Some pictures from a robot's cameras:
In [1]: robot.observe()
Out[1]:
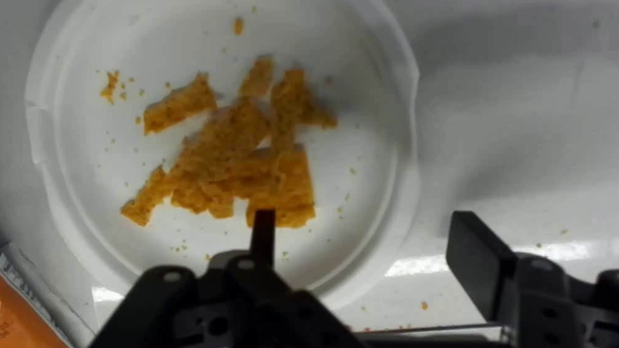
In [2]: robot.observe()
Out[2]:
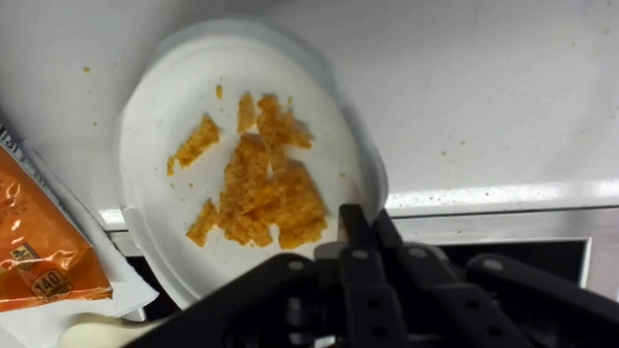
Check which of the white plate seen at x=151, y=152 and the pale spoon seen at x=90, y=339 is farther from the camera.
the pale spoon

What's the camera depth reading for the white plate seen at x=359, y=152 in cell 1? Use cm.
approximately 17.0 cm

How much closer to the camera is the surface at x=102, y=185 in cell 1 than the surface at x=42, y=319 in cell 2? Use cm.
11.7 cm

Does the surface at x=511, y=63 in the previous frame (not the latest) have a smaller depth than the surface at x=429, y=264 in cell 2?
no

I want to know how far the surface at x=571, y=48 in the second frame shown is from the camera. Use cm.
approximately 19.7 cm

